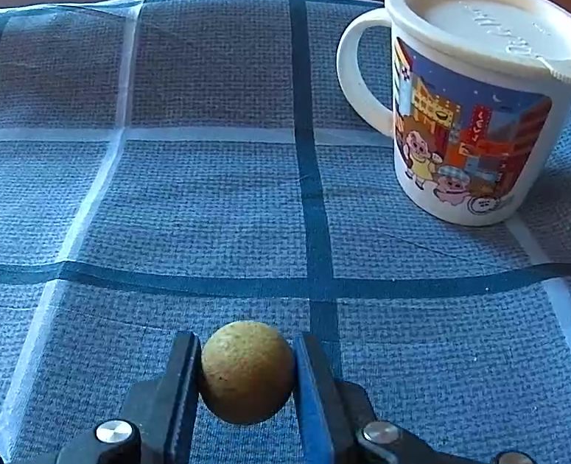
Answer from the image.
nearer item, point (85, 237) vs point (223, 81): point (85, 237)
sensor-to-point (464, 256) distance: 19 cm
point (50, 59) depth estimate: 25 cm
